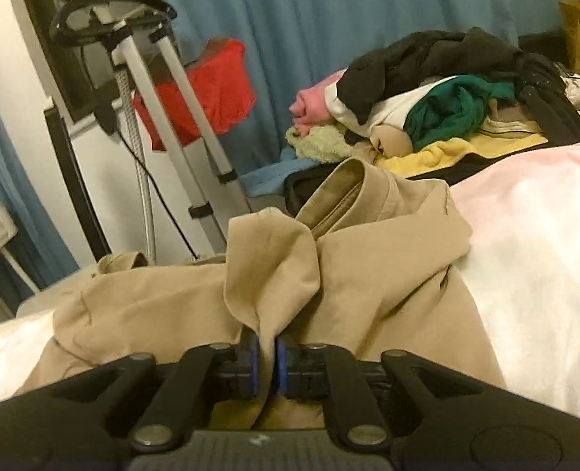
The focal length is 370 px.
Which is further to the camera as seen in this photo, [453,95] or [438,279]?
[453,95]

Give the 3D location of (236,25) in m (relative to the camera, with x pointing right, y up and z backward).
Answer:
(-0.144, 0.617, -0.937)

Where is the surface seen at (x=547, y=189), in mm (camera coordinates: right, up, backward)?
(163, 30, -188)

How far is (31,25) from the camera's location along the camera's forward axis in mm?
1118

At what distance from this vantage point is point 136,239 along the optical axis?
143.6 centimetres

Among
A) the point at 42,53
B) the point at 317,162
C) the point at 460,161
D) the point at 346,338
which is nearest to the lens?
the point at 346,338

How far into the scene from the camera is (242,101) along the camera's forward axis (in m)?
0.756

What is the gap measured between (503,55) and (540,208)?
661mm

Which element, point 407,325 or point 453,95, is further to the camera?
point 453,95

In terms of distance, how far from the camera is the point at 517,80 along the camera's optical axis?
0.632 m

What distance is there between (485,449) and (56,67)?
1.759 meters

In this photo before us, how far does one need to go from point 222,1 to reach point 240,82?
1.363ft

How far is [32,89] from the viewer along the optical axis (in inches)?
47.28

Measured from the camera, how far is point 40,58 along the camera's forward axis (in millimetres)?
1173

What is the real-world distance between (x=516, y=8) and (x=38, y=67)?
5.891 feet

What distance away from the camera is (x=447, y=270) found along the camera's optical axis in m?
0.139

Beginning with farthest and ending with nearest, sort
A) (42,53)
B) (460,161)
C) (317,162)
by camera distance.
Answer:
(42,53)
(317,162)
(460,161)

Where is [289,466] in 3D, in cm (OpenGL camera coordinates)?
(0.0, -3.8, -5.2)

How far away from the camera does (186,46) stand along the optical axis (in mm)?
920

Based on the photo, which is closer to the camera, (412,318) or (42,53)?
(412,318)

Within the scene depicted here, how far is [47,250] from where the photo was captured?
1.394 m

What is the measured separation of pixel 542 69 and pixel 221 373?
90.4 centimetres

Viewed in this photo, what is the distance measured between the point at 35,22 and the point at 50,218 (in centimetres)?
94.2
